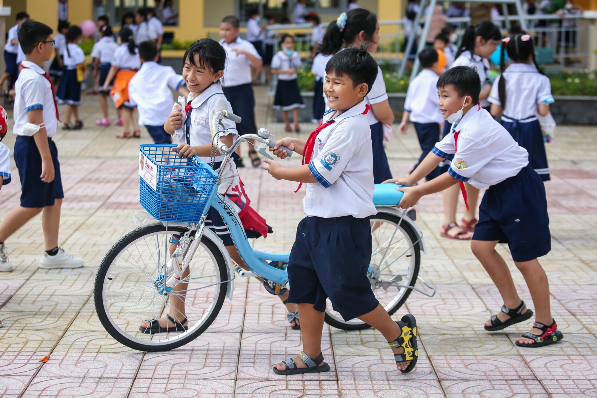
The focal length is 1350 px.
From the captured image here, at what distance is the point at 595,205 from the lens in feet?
46.5

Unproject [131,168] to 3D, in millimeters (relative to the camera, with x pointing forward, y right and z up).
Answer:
(17344, -2141, 397)

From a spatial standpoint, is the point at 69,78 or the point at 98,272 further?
the point at 69,78

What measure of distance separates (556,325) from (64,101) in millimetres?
16411

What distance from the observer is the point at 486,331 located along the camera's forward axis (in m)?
8.02

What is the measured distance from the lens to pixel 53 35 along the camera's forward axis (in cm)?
2917

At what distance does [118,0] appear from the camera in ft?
143

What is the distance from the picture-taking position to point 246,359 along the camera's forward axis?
720 cm

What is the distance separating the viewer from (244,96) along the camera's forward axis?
16781 mm

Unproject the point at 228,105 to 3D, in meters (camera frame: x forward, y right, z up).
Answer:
(7.48, -0.39, 0.52)

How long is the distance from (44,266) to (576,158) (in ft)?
35.5

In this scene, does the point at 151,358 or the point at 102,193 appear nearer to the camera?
the point at 151,358

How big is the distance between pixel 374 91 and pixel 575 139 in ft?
44.4

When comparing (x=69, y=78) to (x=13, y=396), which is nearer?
(x=13, y=396)

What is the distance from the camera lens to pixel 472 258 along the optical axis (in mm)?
10875

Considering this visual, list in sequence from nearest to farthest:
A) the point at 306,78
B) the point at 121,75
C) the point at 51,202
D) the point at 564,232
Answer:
the point at 51,202, the point at 564,232, the point at 121,75, the point at 306,78

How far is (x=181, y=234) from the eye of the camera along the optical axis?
23.5 feet

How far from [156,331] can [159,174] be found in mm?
1530

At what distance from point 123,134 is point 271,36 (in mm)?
17295

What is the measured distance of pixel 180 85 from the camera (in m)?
15.4

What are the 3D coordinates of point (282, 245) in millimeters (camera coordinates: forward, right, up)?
(11258, -136, -384)

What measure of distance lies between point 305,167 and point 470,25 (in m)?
6.53

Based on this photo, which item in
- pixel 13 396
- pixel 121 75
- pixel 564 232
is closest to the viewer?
pixel 13 396
